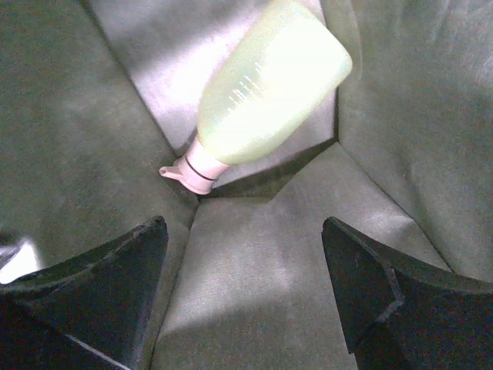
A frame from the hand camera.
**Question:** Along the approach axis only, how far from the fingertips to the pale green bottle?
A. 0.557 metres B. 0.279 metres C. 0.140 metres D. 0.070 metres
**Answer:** C

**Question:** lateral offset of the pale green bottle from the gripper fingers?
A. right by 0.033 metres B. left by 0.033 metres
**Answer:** A

